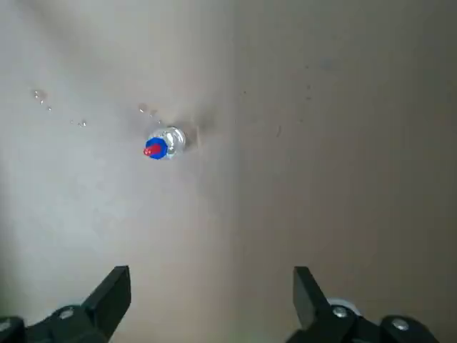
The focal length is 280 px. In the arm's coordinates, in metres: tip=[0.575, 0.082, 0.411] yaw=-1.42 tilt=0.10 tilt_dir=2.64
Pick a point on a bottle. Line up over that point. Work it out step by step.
Bottle: pixel (166, 143)
Going straight down, the gripper lands at: (238, 160)
Offset right in the picture ~ -0.115 m
Offset up in the picture ~ 0.044 m
Picture right, in the arm's axes = (cos(yaw), sin(yaw)) = (cos(-1.42), sin(-1.42)) = (0.150, -0.989)
Picture up, in the arm's axes = (-sin(yaw), cos(yaw)) = (0.989, 0.150)
Move = offset right * picture right + offset up * picture up = -0.115 * (0.150, -0.989) + 0.044 * (0.989, 0.150) = (0.026, 0.120) m
Target = tip + move = (0.575, 0.082) + (0.026, 0.120) = (0.601, 0.202) m
Distance to move = sqrt(0.026**2 + 0.120**2) = 0.123 m
Lined up to begin with (within 0.02 m)? 0.123 >= 0.02, so no
